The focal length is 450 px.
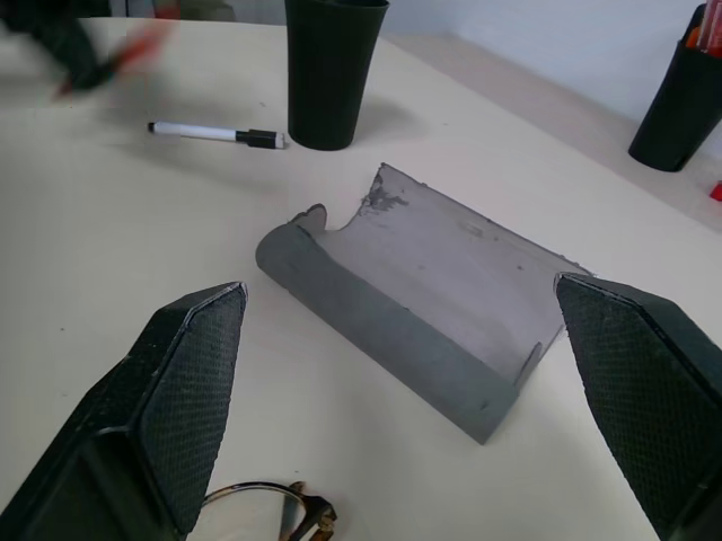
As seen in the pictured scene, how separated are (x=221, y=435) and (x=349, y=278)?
14.0 centimetres

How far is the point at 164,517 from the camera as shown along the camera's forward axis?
0.206ft

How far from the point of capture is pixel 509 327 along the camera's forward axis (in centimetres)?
25.6

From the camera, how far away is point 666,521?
64 millimetres

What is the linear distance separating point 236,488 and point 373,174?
268 millimetres

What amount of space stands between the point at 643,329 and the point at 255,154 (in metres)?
0.337

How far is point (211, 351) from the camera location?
0.260 ft

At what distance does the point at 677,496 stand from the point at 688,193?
0.508m

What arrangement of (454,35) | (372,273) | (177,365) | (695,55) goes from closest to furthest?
1. (177,365)
2. (372,273)
3. (695,55)
4. (454,35)

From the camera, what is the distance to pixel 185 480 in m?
0.067

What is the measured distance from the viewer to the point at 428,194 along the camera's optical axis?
285 mm

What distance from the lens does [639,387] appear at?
71 mm

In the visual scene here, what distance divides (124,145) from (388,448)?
0.986 feet

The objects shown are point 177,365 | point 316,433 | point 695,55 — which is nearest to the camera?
point 177,365

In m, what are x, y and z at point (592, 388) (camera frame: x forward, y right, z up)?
(0.085, 0.046, -0.023)

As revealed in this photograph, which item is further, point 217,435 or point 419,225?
point 419,225

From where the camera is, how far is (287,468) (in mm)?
175

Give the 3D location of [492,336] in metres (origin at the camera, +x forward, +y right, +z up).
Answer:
(0.249, 0.076, -0.037)

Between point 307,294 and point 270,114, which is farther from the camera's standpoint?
point 270,114

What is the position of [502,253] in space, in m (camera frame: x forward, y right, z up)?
(0.265, 0.087, 0.010)

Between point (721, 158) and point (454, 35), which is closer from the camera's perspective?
point (721, 158)

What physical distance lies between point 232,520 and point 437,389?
0.330ft

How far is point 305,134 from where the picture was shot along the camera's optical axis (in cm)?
37.2
